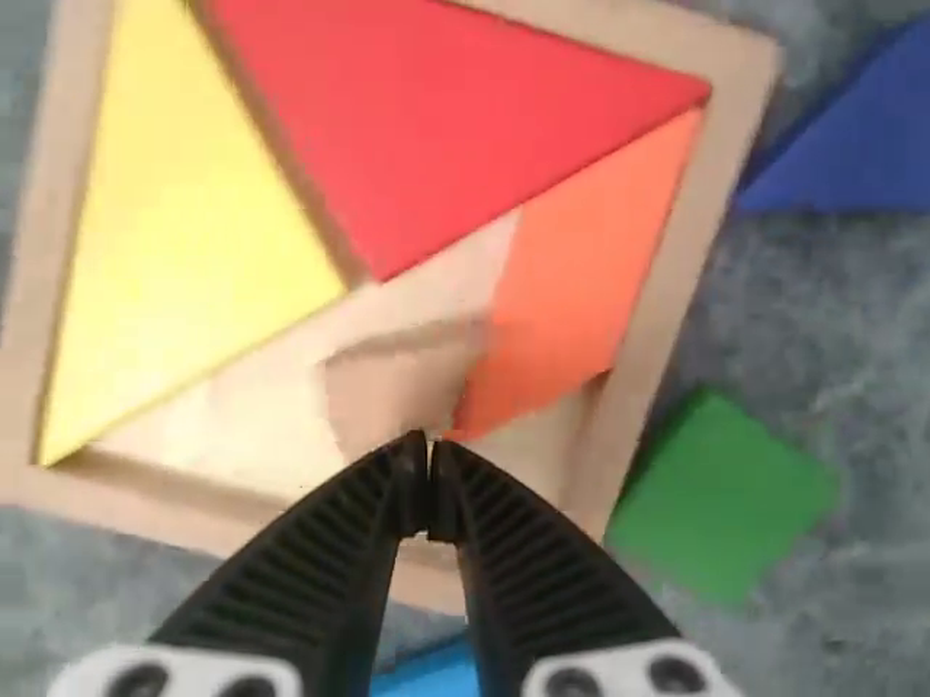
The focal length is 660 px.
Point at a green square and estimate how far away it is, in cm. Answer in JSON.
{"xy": [720, 492], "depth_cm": 13.5}
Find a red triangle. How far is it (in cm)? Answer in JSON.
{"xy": [436, 116], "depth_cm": 12.1}
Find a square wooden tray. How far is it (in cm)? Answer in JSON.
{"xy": [247, 416], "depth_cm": 13.7}
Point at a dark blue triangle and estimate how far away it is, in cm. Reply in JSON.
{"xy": [856, 144], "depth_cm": 12.0}
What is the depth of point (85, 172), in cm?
12.2
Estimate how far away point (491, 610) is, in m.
0.086
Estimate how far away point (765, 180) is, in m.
0.121
